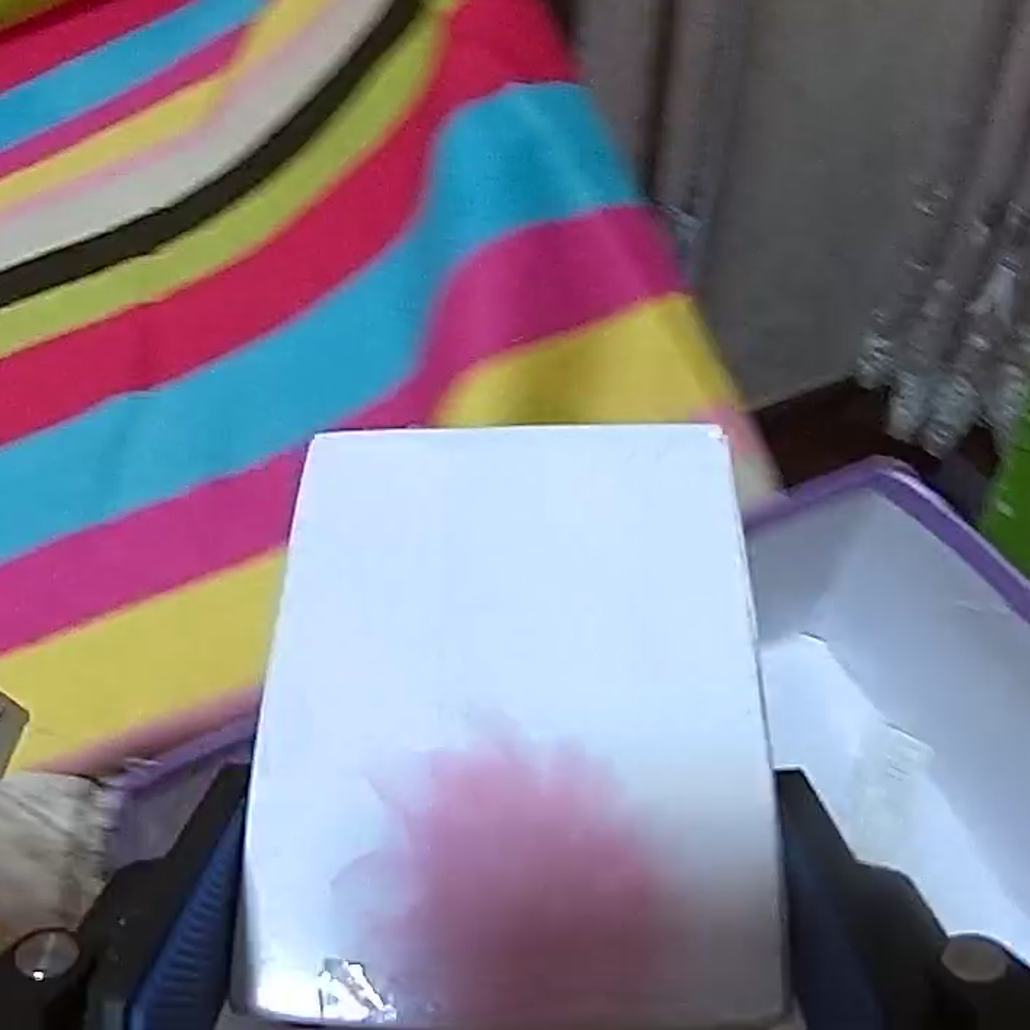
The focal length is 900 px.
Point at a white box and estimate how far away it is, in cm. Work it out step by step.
Position in the image: (513, 803)
Edge pixels: (257, 739), (766, 729)
Apparent span = sqrt((766 - 257)^2 + (739 - 729)^2) = 509 px
Real span: about 6.1 cm
Depth = focal length * real span / apparent span = 900 * 6.1 / 509 = 10.8 cm
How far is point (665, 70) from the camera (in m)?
0.630
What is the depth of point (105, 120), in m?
0.502
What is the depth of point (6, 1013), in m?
0.062
